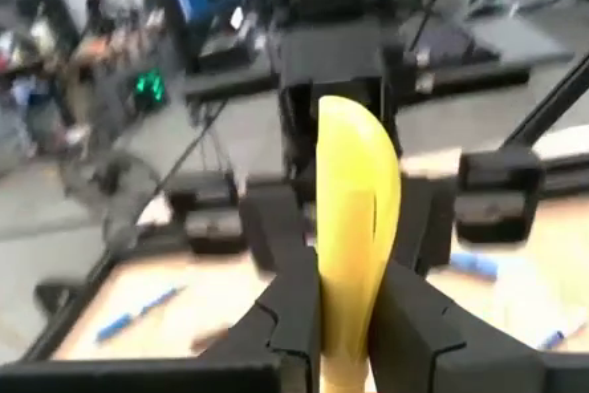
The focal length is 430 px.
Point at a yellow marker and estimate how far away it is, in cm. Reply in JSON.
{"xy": [358, 175], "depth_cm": 7.5}
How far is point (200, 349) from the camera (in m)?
0.44
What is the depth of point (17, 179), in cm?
410.4
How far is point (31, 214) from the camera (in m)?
3.27
